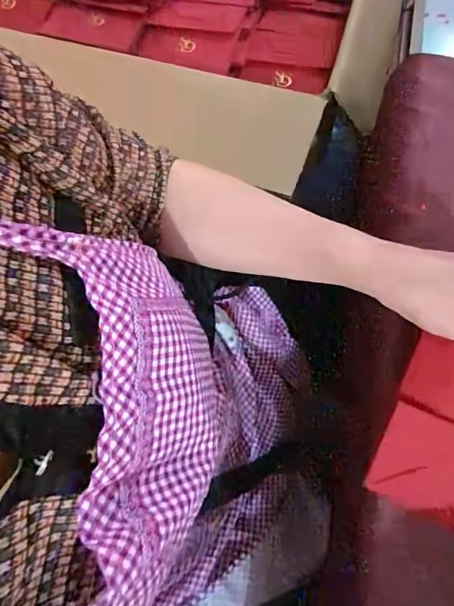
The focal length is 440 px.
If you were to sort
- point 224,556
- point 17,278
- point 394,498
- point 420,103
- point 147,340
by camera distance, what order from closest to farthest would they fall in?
point 17,278
point 147,340
point 394,498
point 420,103
point 224,556

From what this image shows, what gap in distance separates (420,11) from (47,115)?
0.420 m

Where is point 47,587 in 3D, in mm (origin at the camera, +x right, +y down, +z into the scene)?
(-78, 125, 239)

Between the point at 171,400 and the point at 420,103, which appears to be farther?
the point at 420,103

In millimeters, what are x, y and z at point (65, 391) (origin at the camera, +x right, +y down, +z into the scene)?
(-71, 36, 222)

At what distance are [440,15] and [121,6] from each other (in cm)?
46.4

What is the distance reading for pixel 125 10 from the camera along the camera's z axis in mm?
623

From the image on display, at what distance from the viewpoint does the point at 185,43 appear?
0.613 m

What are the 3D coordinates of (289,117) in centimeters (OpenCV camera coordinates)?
(9.0, -26.3, 57.7)

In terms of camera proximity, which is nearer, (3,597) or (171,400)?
(3,597)

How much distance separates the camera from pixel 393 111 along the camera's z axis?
0.405 meters

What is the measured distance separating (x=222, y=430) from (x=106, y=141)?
0.289 m

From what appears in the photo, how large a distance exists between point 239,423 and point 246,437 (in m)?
0.030

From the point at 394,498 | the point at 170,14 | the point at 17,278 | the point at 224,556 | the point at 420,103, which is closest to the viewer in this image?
the point at 17,278

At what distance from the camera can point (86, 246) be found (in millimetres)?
245

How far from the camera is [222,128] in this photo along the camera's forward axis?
63.6 centimetres

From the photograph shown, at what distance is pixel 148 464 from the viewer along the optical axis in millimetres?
264

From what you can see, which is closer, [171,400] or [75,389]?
[75,389]

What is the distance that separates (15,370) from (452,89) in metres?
0.415

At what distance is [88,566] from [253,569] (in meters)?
0.326

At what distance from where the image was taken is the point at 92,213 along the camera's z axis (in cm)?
27.1

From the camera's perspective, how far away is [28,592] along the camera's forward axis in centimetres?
22.7

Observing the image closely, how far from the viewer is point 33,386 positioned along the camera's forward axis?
206 mm
